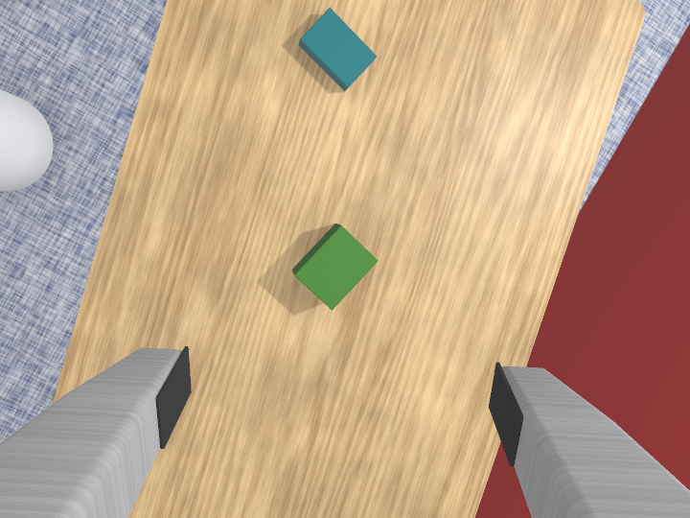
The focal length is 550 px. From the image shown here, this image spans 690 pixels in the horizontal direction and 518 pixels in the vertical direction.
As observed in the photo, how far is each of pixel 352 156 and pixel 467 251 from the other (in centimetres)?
12.5

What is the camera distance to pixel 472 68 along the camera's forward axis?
446mm

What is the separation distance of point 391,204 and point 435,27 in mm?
145

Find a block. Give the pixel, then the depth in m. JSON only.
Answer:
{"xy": [333, 266], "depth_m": 0.411}

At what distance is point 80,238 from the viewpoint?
1.373ft

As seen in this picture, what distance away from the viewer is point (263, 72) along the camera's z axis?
42.3cm

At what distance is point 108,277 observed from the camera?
0.424m

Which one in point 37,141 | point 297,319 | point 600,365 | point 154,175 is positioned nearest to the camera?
point 37,141

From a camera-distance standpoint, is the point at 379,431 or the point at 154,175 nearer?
the point at 154,175

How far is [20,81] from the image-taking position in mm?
401

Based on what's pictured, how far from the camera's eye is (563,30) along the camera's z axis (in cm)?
45.3

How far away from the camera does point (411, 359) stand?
46.5 centimetres

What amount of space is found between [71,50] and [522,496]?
86.0 centimetres

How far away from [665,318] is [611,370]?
0.110 m

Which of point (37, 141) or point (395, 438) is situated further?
point (395, 438)

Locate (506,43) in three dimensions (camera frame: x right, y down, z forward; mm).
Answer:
(132, -175, 448)

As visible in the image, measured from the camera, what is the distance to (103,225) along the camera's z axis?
1.374 feet

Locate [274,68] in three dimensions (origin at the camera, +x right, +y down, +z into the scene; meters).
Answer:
(-0.054, -0.147, 0.424)
